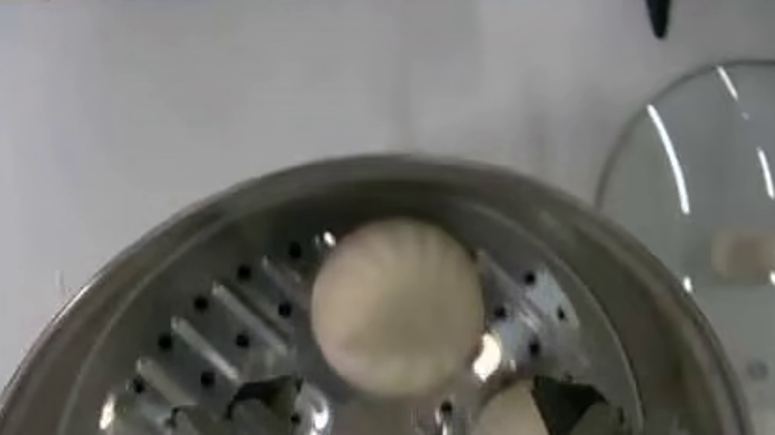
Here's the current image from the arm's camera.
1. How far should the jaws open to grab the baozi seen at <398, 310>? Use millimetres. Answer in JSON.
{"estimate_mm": 73}
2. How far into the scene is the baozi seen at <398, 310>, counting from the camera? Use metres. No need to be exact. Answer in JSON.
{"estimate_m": 0.25}
